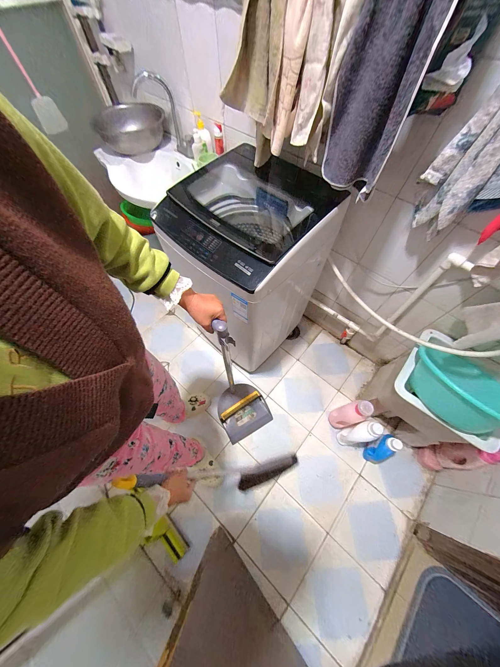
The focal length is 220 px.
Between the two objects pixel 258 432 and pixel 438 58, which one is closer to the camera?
pixel 438 58

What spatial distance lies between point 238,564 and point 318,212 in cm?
149.0

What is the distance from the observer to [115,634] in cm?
71.8

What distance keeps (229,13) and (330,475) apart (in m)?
1.903

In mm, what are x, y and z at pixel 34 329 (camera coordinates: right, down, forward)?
(-177, -3, 180)

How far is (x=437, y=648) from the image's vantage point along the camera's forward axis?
0.975 meters

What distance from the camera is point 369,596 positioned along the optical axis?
3.183 feet

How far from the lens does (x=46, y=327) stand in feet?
0.622

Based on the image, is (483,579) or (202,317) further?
(483,579)

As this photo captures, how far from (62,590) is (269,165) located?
1.080m

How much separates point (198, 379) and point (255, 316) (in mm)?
603

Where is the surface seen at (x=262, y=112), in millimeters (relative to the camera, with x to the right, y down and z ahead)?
(35, -621, 617)

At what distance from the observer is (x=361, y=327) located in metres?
1.253

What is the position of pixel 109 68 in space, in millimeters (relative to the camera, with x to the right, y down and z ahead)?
(-758, -1434, 1190)

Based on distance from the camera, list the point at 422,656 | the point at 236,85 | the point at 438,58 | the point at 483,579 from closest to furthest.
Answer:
the point at 438,58 < the point at 236,85 < the point at 483,579 < the point at 422,656

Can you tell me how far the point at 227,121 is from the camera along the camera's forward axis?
0.960 meters

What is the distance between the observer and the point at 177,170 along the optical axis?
1192 millimetres

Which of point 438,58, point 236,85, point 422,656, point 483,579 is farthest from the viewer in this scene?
point 422,656

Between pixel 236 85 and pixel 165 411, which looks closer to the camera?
pixel 236 85

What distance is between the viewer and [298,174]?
774 millimetres

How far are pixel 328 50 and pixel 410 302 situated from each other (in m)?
0.856

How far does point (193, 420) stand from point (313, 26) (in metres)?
1.427

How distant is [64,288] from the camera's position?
0.202m
